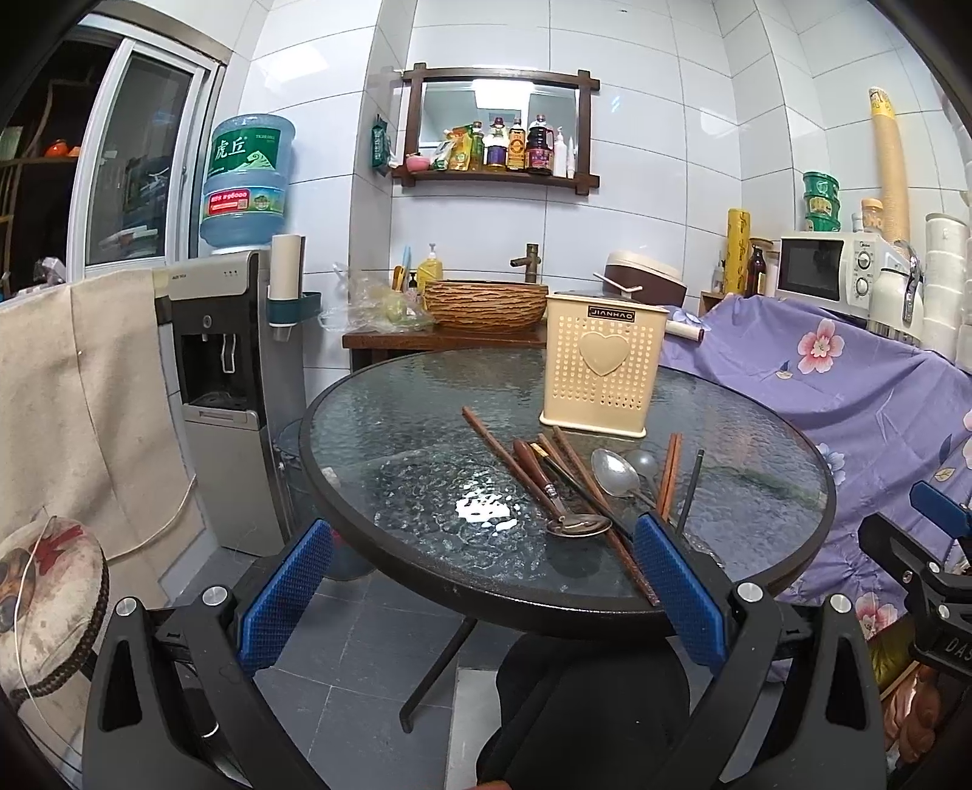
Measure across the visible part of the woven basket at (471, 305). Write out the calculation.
Actual span: about 14.2 cm
Opposite edges: (484, 332), (486, 281)
Span in pixels = sqrt((486 - 484)^2 + (332 - 281)^2) = 51 px
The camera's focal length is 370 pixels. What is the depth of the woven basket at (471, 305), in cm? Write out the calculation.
Distance from the camera = focal length * actual span / span in pixels = 370 * 14.2 / 51 = 103.0 cm
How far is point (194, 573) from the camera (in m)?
0.857
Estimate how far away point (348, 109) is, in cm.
79.8
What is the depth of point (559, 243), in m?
1.313
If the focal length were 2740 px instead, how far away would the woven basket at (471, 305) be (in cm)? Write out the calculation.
Distance from the camera = focal length * actual span / span in pixels = 2740 * 14.2 / 51 = 762.9 cm
